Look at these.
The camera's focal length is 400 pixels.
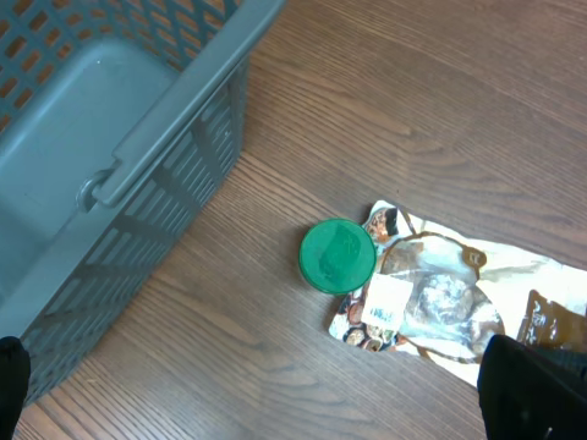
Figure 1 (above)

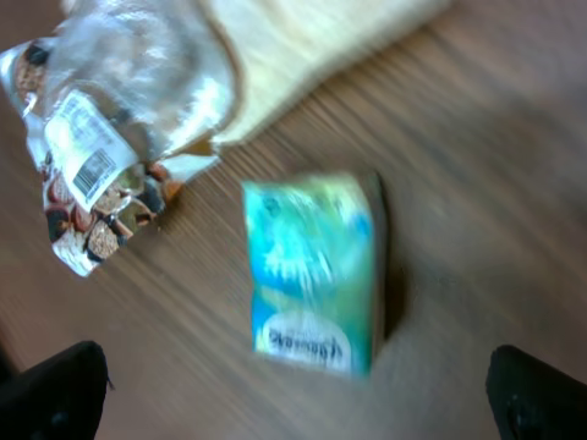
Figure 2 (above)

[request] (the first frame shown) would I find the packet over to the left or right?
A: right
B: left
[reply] A
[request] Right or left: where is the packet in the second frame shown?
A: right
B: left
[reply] B
